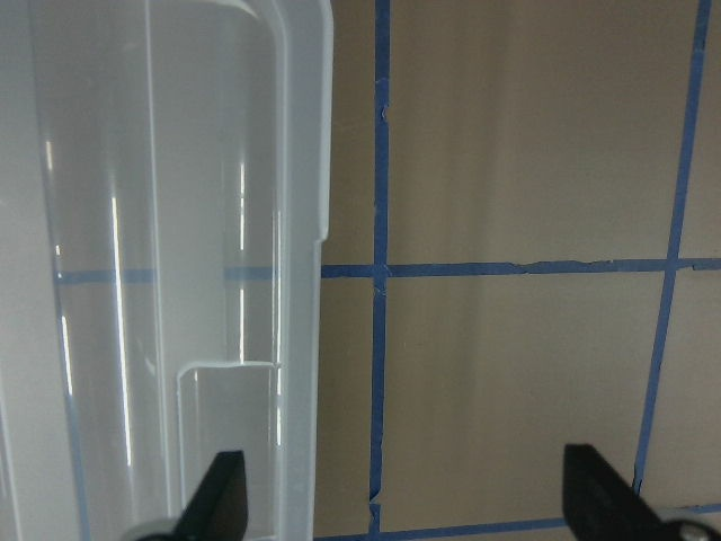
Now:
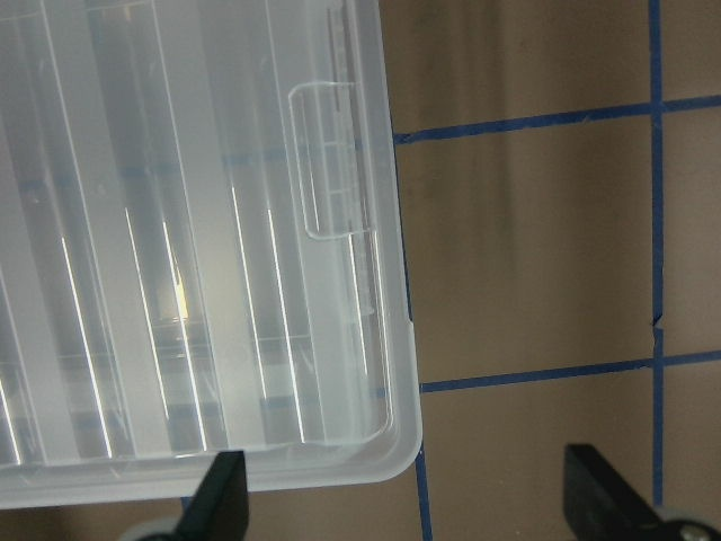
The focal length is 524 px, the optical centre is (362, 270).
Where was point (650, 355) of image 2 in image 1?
[365, 531]
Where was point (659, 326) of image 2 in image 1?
[376, 501]
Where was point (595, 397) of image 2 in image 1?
out of view
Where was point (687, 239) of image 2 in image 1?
[410, 413]
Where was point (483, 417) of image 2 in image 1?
out of view
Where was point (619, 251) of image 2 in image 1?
[332, 422]
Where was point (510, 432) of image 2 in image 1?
out of view
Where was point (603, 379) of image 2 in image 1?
out of view
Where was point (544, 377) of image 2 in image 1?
out of view
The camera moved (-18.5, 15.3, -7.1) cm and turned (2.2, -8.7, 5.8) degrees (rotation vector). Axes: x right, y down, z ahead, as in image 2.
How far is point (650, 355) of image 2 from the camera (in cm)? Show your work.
Same point in image 1: (365, 531)
Lens distortion: small
Corrected for the turn = (365, 531) rotated by (-2.2, 8.7, -5.8) degrees = (475, 555)
Parallax in y = 555 − 355 = 200 px
Pixels from centre = 555 − 270 = 285 px
Depth = (focal length × move down − pixels from centre × move ahead) ÷ parallax = (524 × 15.3 − 285 × (-7.1)) ÷ 200 = (8017.2 − (-2023.5)) ÷ 200 = 10040.7 ÷ 200 = 50.2 cm
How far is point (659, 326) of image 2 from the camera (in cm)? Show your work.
Same point in image 1: (376, 501)
Lens distortion: small
Corrected for the turn = (376, 501) rotated by (-2.2, 8.7, -5.8) degrees = (483, 523)
Parallax in y = 523 − 326 = 197 px
Pixels from centre = 523 − 270 = 253 px
Depth = (focal length × move down − pixels from centre × move ahead) ÷ parallax = (524 × 15.3 − 253 × (-7.1)) ÷ 197 = (8017.2 − (-1796.3)) ÷ 197 = 9813.5 ÷ 197 = 49.8 cm
